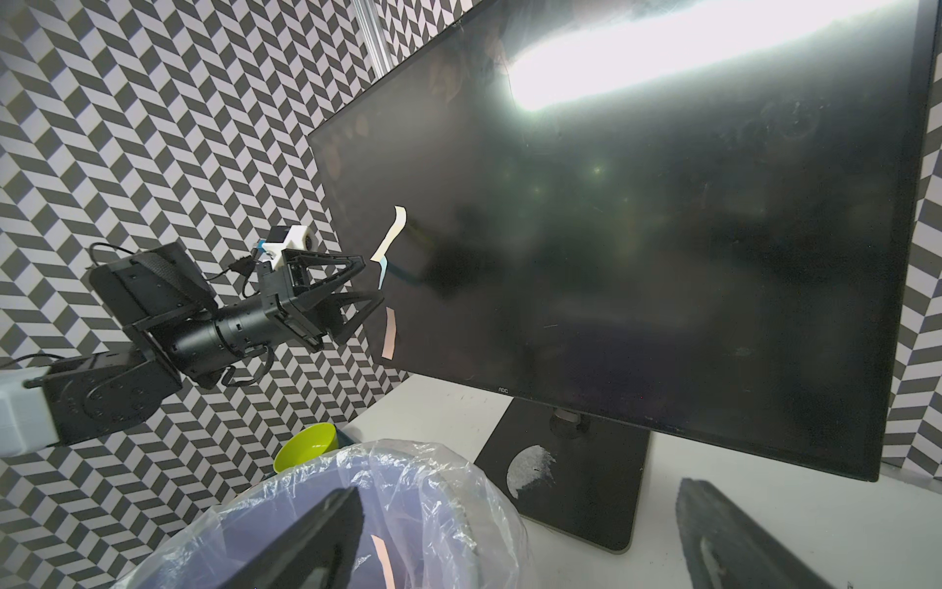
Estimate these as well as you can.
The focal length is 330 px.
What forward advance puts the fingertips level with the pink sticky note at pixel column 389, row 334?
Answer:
37.3 cm forward.
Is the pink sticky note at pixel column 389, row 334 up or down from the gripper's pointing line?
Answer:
Down.
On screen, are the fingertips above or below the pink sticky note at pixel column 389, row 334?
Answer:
Below.
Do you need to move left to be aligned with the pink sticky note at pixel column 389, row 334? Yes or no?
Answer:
Yes.
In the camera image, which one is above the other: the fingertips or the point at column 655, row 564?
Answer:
The fingertips.
